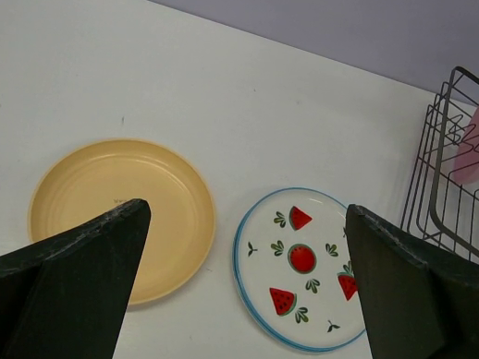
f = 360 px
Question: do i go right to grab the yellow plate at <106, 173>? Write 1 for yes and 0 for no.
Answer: 0

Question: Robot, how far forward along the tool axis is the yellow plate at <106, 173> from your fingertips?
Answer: Roughly 19 cm.

